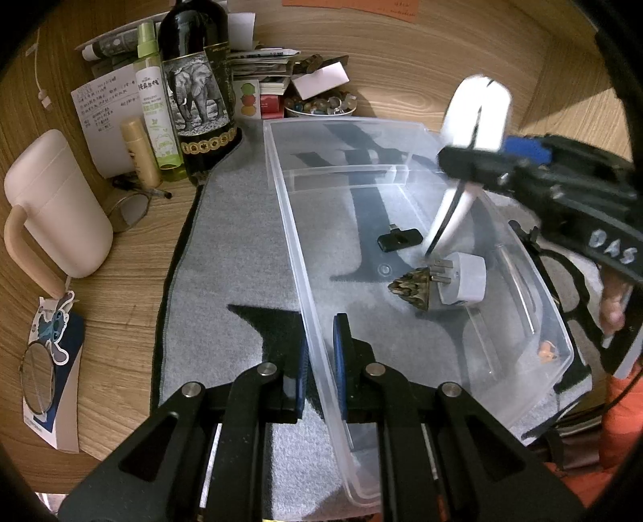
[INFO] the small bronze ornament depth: 17.3 cm
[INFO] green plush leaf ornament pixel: No green plush leaf ornament in this image
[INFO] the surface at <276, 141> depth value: 20.0 cm
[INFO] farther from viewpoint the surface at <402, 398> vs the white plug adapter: The white plug adapter
